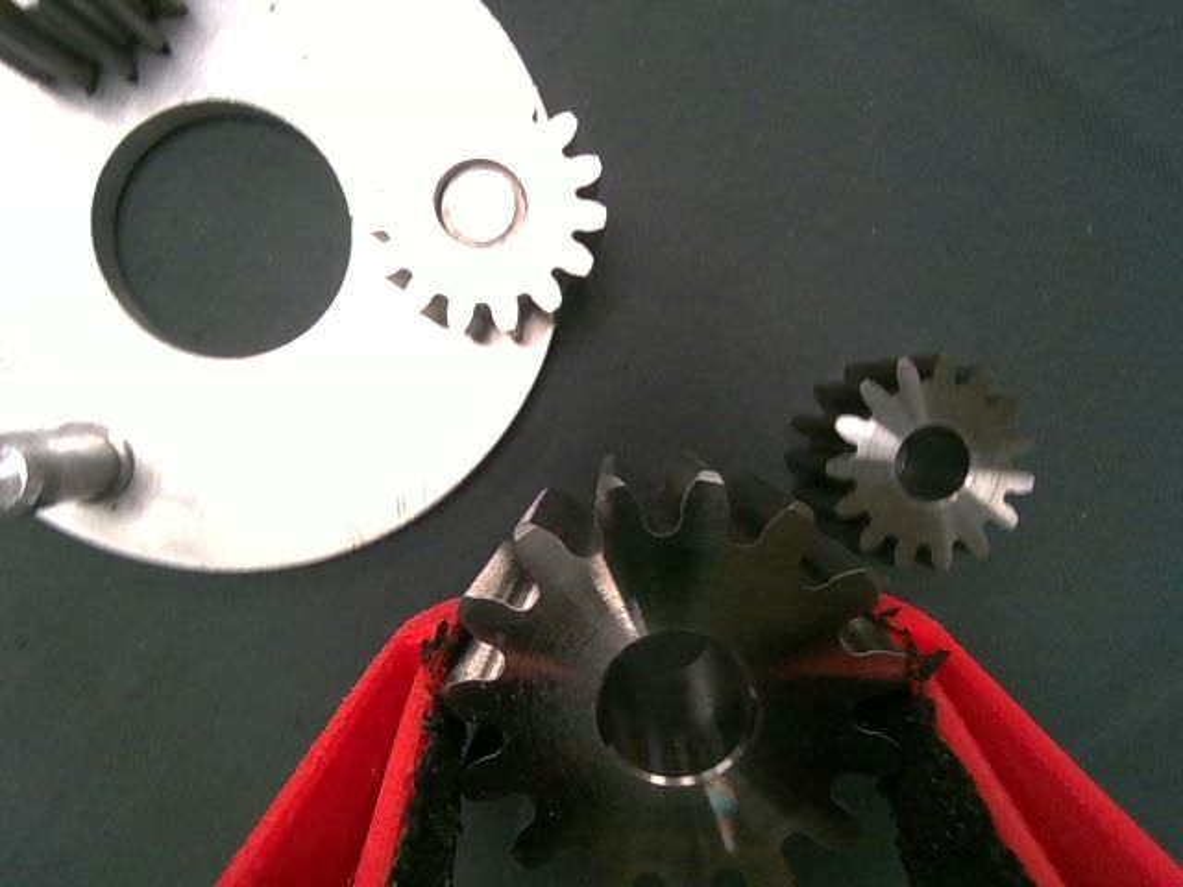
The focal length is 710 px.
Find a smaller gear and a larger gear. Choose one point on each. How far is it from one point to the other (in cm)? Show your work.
Smaller gear: at (914, 448), depth ≈ 14.3 cm
Larger gear: at (614, 703), depth ≈ 8.0 cm
Gap across the image ≈ 6.7 cm
Depth gap = 14.3 − 8.0 = 6.3 cm
Total distance = √(gap across the image² + depth gap²) = √(6.7² + 6.3²) = 9.2 cm
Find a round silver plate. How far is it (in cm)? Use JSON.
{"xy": [285, 457], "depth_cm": 14.4}
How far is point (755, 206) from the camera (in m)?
0.15
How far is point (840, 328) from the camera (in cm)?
15.9
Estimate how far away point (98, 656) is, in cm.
14.9
